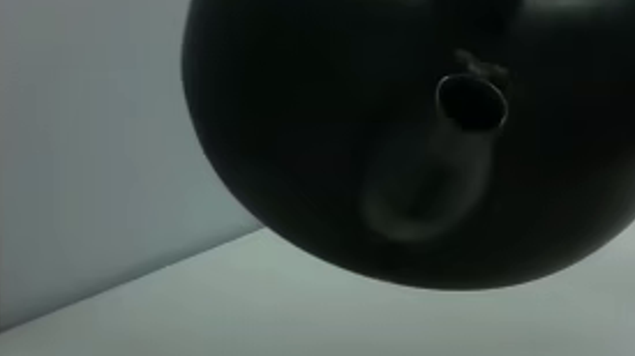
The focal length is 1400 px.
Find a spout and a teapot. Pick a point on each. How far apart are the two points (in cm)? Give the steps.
Spout: pixel (460, 125), depth ≈ 29.4 cm
Teapot: pixel (432, 84), depth ≈ 29.4 cm
Gap in the image plane ≈ 1.0 cm
Depth gap = 29.4 − 29.4 = 0.0 cm
Straight-line distance = √(gap in the image plane² + depth gap²) = √(1.0² + 0.0²) = 1.0 cm
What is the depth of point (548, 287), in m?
0.611
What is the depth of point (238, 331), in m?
0.565
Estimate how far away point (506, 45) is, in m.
0.292
